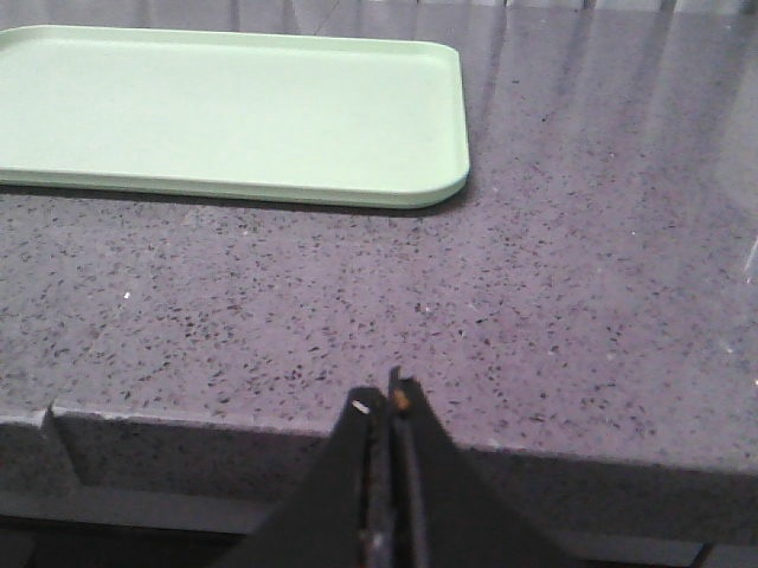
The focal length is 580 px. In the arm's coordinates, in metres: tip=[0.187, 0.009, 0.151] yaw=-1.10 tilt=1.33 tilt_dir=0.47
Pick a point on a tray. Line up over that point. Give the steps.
Tray: at (335, 121)
Where the gripper would land: (391, 564)
Error right in the picture ~ -0.031 m
Error up in the picture ~ 0.282 m
Picture right, in the arm's axes = (cos(yaw), sin(yaw)) = (cos(-1.10), sin(-1.10)) = (0.454, -0.891)
Picture up, in the arm's axes = (-sin(yaw), cos(yaw)) = (0.891, 0.454)
Move = error right * picture right + error up * picture up = -0.031 * (0.454, -0.891) + 0.282 * (0.891, 0.454) = (0.237, 0.156) m
New position = tip + move = (0.187, 0.009) + (0.237, 0.156) = (0.424, 0.165) m
Length of the move = sqrt(0.237**2 + 0.156**2) = 0.284 m
Lined up already (within 0.02 m)? 0.284 >= 0.02, so no
